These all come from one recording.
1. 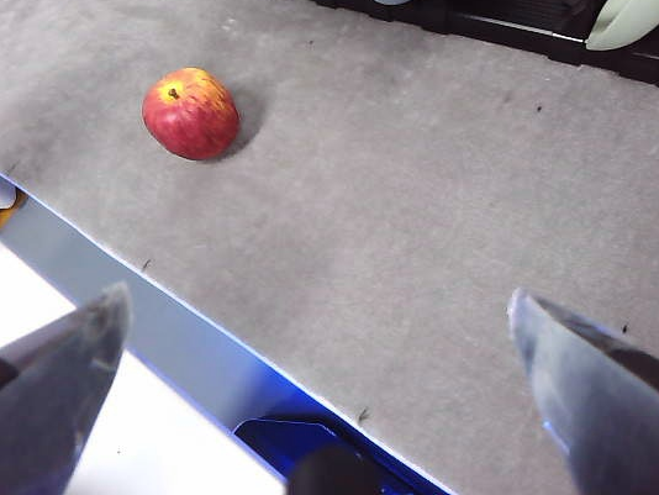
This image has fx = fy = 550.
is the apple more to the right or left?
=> left
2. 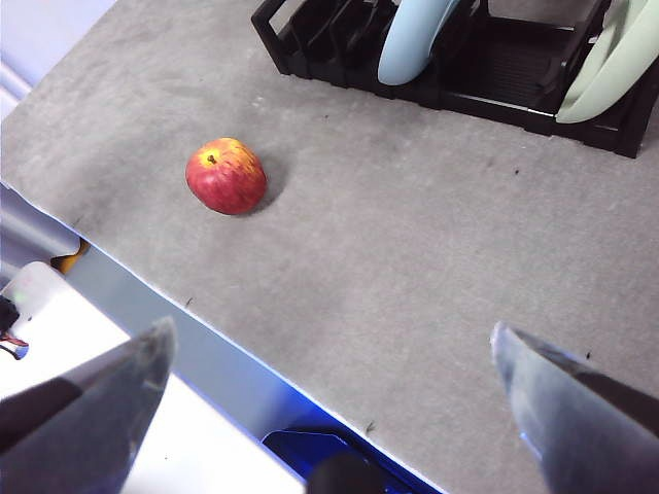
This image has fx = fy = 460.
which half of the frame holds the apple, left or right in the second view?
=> left
